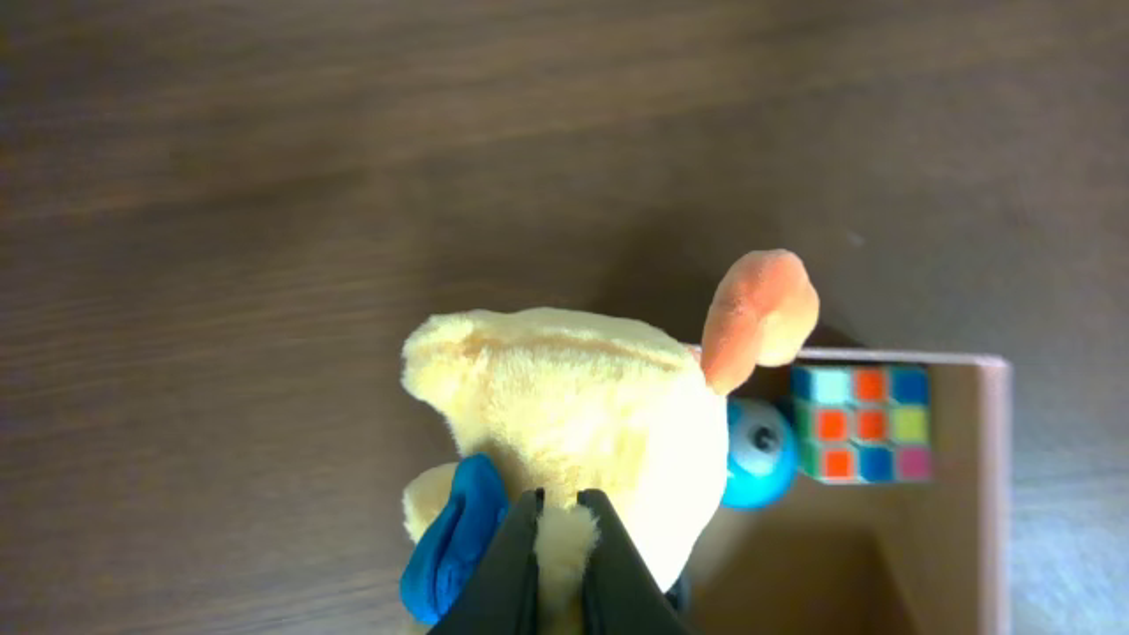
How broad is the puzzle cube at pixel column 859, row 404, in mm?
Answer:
62mm
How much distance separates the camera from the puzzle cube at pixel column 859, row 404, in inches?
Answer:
11.1in
